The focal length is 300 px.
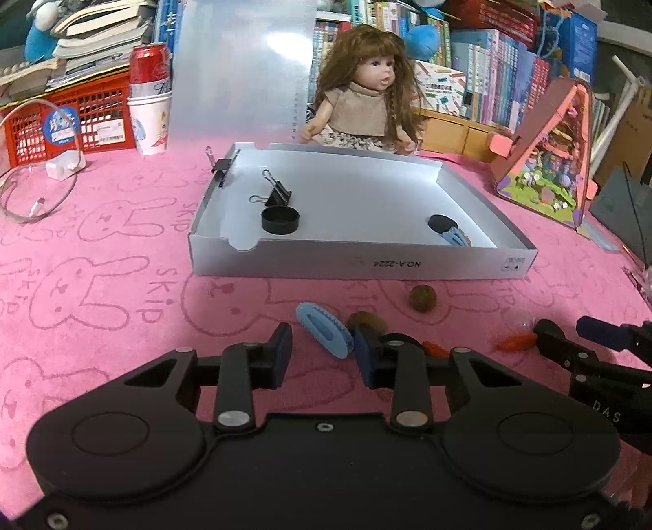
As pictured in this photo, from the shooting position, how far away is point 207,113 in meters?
0.411

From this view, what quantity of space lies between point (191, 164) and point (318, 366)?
1.122ft

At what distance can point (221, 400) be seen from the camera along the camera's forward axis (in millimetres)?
65

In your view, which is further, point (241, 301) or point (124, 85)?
point (124, 85)

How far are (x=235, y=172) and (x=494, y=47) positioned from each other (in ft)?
1.934

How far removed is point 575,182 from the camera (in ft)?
1.209

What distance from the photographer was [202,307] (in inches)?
7.27

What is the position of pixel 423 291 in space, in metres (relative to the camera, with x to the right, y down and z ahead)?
(0.069, 0.024, 0.204)

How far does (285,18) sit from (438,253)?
0.437 metres

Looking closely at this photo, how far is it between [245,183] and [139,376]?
11.28 inches

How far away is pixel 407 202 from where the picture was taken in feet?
1.143

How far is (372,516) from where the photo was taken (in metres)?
0.034

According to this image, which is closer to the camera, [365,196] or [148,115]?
[365,196]

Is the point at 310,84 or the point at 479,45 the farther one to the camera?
the point at 479,45

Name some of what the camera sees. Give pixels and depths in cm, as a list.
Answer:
- silver-grey box (358, 267): 21.7 cm
- light-blue clip (324, 328): 16.6 cm

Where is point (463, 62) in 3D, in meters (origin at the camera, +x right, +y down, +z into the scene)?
(0.289, -0.404, 0.489)

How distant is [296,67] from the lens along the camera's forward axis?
40.7 centimetres

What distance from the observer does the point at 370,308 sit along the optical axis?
20.5cm
